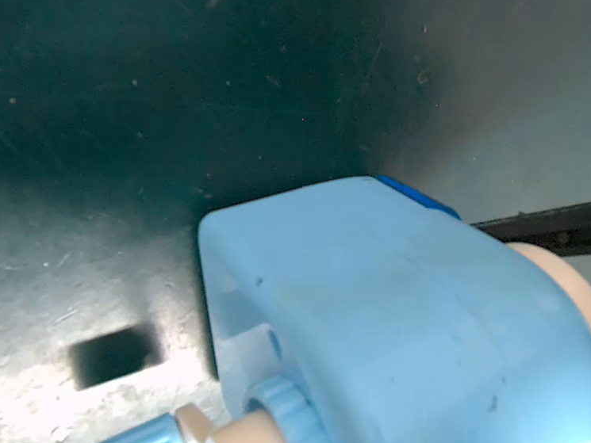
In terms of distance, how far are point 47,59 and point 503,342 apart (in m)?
0.095

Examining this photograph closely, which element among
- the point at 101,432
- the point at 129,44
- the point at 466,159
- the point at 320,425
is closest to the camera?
the point at 320,425

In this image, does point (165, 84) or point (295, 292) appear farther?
point (165, 84)

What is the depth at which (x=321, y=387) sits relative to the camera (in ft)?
0.274

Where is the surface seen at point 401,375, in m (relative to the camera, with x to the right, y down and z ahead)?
(0.017, 0.023, 0.081)

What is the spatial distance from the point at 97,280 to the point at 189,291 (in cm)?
2.1

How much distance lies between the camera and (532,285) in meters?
0.096

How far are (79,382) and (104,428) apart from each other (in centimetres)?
1.5

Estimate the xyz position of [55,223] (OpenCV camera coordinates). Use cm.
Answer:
(-4.7, 0.1, 11.6)

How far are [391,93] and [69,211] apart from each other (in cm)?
8.0

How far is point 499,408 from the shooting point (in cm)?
8.2

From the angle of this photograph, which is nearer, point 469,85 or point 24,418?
point 24,418

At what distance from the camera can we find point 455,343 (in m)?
0.086

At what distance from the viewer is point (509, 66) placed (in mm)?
154

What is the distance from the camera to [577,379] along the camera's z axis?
0.088 metres

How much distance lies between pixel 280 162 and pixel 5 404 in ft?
0.261

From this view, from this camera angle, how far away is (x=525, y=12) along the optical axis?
0.493ft

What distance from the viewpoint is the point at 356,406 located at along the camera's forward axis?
3.09 inches

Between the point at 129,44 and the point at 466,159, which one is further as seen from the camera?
the point at 466,159

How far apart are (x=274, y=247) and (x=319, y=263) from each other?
1.1 centimetres

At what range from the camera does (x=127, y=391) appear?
13.8cm

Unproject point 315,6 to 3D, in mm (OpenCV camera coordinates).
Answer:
(5, -45, 124)

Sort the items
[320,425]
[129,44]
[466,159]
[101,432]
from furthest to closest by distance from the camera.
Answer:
[466,159] > [101,432] > [129,44] > [320,425]
